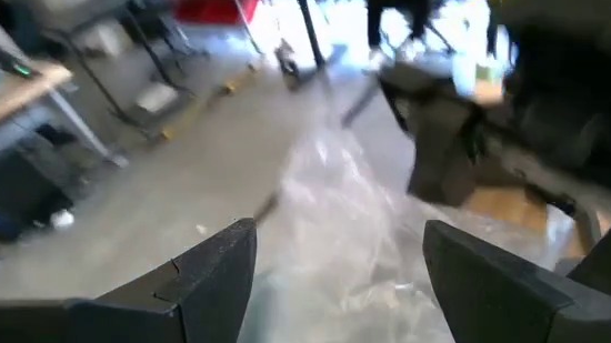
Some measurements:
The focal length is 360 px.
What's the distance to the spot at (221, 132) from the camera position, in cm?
268.8

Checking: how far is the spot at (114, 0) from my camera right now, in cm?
248.0

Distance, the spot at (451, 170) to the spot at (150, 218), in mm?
2287

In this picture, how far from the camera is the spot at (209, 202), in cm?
216.2

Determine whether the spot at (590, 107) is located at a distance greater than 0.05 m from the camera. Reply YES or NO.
YES

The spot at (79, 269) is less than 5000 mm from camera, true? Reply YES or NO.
YES

